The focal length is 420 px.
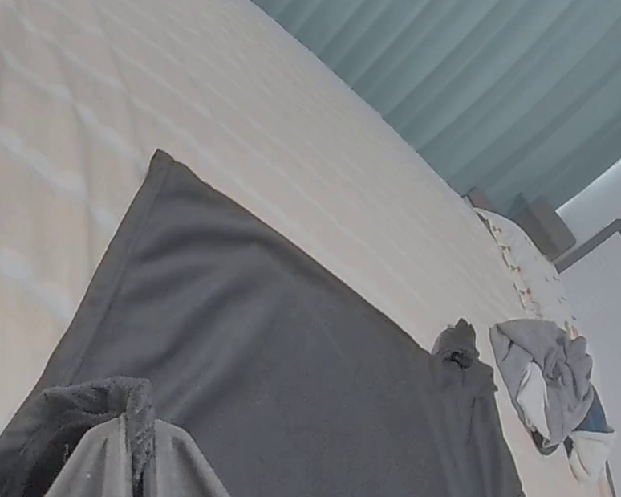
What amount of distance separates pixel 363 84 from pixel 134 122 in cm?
147.4

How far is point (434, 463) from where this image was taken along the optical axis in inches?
15.43

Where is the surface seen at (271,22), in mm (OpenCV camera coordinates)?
(-75, -651, 1141)

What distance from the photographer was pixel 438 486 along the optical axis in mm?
376

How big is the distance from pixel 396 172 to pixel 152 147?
750 mm

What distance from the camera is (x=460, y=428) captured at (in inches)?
18.71

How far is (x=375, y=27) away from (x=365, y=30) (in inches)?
1.46

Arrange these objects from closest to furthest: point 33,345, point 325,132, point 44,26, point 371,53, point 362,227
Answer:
point 33,345, point 44,26, point 362,227, point 325,132, point 371,53

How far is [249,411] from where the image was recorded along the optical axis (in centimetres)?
24.5

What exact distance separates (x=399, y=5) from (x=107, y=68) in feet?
4.730

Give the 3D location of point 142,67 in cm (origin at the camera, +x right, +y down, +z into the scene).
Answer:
(-16.7, -19.4, 39.3)

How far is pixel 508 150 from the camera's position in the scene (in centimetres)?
184.4

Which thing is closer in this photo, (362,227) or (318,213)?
(318,213)

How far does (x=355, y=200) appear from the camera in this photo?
0.634 metres

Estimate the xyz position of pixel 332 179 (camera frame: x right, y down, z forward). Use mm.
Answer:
(33, -97, 612)

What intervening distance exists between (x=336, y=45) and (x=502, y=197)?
1032mm

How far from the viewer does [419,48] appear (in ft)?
5.150

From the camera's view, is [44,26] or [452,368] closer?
[44,26]

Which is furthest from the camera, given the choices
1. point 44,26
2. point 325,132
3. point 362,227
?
point 325,132

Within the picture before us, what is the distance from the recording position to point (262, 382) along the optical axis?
267 mm

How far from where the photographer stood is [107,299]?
0.206 m

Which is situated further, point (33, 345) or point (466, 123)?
point (466, 123)

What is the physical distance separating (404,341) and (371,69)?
1390 mm
